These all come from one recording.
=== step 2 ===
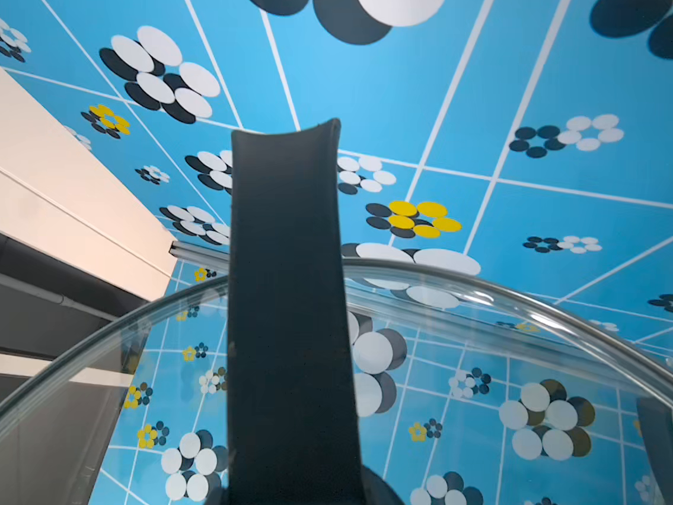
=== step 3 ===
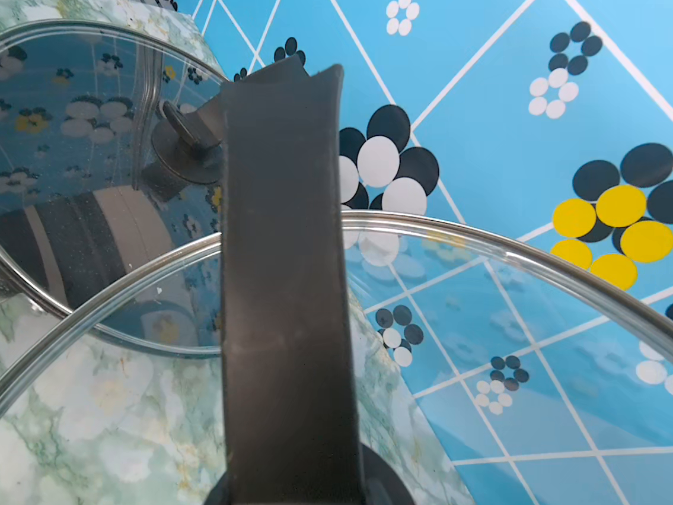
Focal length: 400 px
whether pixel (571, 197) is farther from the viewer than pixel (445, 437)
No.
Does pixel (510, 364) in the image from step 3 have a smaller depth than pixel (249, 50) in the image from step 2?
No.
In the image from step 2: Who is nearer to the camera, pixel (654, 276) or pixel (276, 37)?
Pixel (276, 37).
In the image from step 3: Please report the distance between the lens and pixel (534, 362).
Around 44.7 cm.
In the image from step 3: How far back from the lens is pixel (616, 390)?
Around 41.2 cm.
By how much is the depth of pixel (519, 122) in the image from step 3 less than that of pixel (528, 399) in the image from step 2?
33.3 cm.
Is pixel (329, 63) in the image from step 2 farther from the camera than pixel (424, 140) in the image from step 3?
No.
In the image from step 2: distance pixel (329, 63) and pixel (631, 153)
Around 23.1 cm.
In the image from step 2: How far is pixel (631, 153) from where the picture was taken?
Around 33.2 cm.
